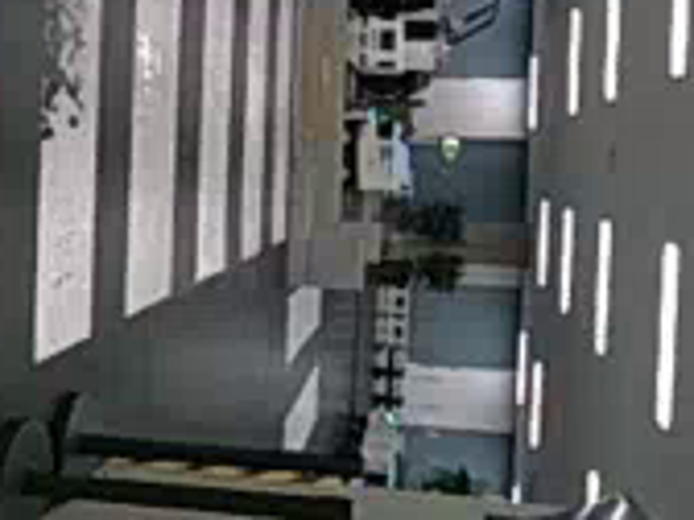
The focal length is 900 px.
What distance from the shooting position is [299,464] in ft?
8.647

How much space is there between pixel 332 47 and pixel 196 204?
391.5 centimetres

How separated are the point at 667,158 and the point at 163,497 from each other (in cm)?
512.6

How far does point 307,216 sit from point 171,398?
127.46 inches

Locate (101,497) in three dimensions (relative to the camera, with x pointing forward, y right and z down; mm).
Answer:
(2297, -630, 600)

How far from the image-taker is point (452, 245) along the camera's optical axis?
494.47 inches

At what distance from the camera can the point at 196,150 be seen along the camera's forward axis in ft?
12.953

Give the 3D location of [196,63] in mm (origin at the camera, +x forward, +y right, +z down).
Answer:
(3850, -670, -865)

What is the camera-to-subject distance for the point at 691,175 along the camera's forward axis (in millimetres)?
5919

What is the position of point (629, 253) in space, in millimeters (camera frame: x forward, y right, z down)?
(7510, 2257, -71)

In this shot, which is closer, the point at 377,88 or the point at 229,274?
the point at 229,274

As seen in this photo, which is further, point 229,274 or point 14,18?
point 229,274

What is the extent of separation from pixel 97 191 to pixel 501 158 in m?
9.724

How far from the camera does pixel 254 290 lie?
5466 mm

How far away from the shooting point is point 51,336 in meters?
2.526

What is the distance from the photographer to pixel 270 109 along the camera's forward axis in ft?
18.402

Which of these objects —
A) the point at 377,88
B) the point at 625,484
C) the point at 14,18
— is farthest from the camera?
the point at 377,88

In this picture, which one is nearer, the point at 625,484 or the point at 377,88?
the point at 625,484

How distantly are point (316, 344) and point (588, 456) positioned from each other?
2789 millimetres

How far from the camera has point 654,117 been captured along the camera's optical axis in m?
6.808

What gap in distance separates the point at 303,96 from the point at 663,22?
8.876 feet

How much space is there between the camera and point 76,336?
2.715 meters

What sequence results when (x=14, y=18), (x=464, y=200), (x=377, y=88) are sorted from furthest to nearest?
(x=464, y=200) > (x=377, y=88) > (x=14, y=18)
